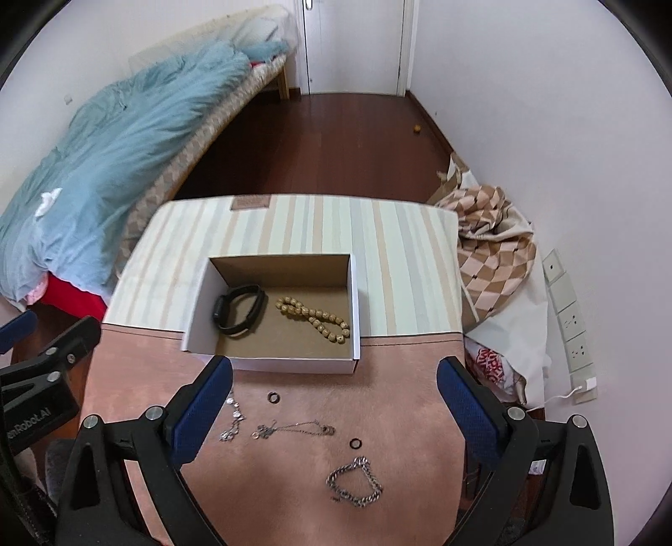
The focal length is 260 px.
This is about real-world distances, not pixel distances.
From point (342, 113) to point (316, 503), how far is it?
6.610 feet

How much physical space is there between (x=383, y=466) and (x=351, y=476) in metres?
0.036

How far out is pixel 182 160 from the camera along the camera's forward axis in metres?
0.580

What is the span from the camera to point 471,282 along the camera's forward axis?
0.651 m

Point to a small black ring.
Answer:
[274, 397]

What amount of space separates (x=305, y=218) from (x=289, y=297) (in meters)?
0.151

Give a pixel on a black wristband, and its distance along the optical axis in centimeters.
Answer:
(240, 309), 32.8 centimeters

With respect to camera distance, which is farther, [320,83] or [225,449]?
[320,83]

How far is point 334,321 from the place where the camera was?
12.37 inches

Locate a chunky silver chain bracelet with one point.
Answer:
(355, 483)

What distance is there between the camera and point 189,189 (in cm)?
116.1

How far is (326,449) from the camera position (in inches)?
9.57

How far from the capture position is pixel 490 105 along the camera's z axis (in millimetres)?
731

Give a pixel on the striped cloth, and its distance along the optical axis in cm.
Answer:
(399, 235), 38.9 cm

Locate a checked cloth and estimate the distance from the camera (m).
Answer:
(492,252), 0.661 m

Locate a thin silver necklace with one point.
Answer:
(294, 429)

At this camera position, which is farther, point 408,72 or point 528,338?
point 408,72

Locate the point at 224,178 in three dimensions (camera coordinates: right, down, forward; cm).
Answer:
(-57.5, -56.1, 118.8)

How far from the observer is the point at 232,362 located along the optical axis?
247 millimetres

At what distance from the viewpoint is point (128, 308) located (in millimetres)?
329

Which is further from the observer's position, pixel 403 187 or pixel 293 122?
pixel 293 122

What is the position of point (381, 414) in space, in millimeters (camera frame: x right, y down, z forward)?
(52, 145, 262)

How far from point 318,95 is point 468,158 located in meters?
1.503
